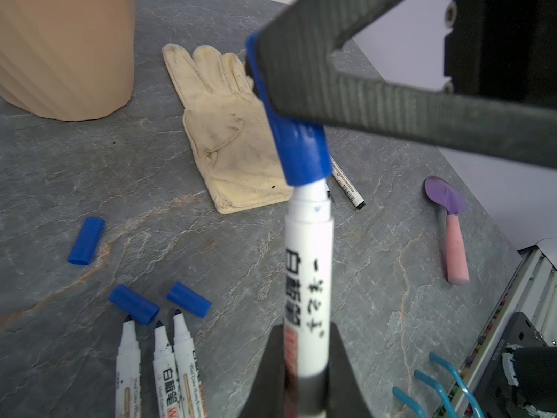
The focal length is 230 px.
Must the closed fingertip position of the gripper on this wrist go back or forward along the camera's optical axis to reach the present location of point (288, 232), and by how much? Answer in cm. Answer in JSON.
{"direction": "back", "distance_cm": 3.6}

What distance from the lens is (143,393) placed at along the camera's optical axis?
0.175m

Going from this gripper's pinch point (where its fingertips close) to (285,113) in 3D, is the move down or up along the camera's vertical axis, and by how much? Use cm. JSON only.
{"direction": "up", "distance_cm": 6.9}

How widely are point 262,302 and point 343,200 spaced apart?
0.555 feet

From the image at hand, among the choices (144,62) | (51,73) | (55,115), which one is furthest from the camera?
(144,62)

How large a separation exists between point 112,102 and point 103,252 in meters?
0.140

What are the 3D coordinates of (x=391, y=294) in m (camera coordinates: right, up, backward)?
(0.139, -0.097, -0.277)

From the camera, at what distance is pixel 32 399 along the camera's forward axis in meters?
0.159

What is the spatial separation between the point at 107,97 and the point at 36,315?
0.587 feet

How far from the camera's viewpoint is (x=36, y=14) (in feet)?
0.531

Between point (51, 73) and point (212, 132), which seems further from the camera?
point (212, 132)

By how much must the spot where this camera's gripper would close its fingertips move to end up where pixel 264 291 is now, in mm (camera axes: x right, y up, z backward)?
(-20, -25, -136)

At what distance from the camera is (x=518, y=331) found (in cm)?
31.2

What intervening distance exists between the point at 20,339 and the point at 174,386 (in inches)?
3.98

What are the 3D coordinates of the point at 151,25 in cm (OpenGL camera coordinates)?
(-17.8, 24.3, -34.8)

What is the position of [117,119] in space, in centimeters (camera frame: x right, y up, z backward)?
(-16.8, 8.9, -26.4)

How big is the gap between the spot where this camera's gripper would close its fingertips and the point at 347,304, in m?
0.179

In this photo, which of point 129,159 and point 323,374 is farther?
point 129,159

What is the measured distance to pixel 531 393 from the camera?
9.59 inches

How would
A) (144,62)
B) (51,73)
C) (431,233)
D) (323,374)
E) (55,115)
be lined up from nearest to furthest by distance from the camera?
(323,374) < (51,73) < (55,115) < (144,62) < (431,233)

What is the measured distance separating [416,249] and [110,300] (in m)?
0.353

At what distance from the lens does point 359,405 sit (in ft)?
0.170

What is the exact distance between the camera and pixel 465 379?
0.258m

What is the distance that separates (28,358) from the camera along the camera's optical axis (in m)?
0.167

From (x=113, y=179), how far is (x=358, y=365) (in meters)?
0.287

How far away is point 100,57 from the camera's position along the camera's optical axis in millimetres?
204

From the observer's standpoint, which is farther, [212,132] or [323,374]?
[212,132]
